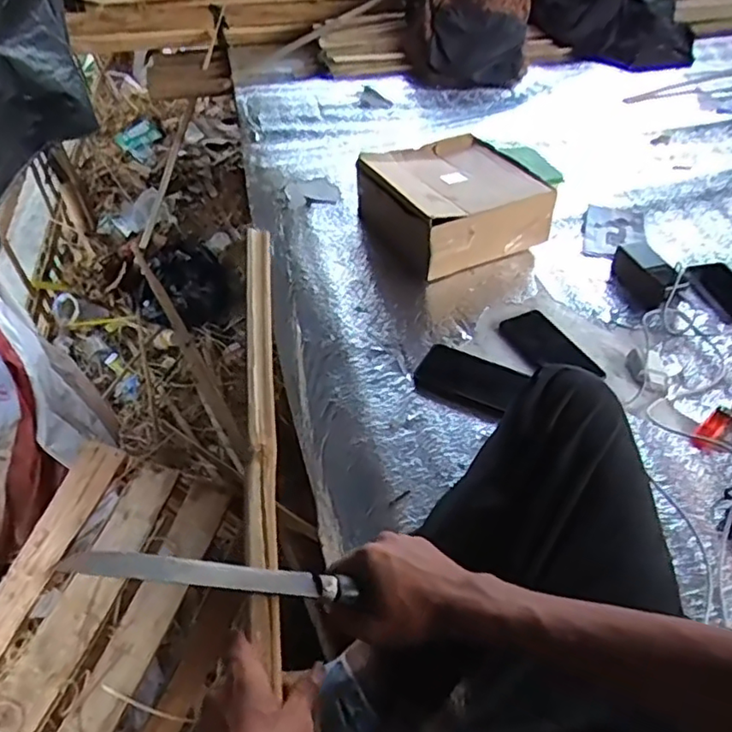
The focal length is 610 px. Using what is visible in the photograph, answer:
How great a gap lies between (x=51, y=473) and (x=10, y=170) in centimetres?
63.6

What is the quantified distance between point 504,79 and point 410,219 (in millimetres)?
814

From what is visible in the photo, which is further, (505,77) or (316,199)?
(505,77)

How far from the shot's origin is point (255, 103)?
1.446 meters

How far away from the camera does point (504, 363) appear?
0.833 metres

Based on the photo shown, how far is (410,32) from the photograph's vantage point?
1607mm

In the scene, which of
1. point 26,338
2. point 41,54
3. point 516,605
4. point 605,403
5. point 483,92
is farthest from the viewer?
point 483,92

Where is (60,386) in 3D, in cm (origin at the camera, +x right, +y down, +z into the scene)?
(-57.9, 3.8, 115.3)

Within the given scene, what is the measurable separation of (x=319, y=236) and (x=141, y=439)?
0.722 metres

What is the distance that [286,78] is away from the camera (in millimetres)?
1597

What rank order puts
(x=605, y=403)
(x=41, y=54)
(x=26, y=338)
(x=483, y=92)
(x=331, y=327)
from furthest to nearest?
1. (x=483, y=92)
2. (x=41, y=54)
3. (x=26, y=338)
4. (x=331, y=327)
5. (x=605, y=403)

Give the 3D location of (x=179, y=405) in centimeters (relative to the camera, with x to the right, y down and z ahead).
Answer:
(-45.6, 9.7, 148.7)

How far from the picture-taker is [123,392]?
1592mm

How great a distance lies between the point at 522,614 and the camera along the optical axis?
42.6 centimetres

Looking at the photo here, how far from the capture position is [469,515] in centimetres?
60.1

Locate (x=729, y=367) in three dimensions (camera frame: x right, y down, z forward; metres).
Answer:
(0.510, 0.002, 0.855)

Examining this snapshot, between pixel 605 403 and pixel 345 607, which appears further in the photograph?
pixel 605 403

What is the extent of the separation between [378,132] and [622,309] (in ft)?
2.400

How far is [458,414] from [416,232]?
30.5 centimetres

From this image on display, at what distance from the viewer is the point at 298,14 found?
1653 millimetres

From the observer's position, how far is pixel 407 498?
0.707m

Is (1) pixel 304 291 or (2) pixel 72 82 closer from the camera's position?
(1) pixel 304 291

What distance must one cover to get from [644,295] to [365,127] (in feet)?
2.536
